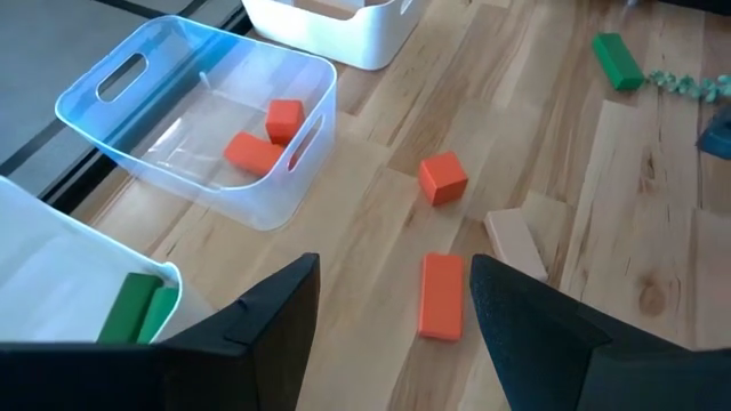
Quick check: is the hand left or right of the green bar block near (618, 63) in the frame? Left
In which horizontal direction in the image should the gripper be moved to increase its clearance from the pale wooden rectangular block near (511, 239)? Left
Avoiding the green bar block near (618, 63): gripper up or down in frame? Down
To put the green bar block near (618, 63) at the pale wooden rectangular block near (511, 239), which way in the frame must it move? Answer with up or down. Down
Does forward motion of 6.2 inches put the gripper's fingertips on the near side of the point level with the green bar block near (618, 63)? Yes
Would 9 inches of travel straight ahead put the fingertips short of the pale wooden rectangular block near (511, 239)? No
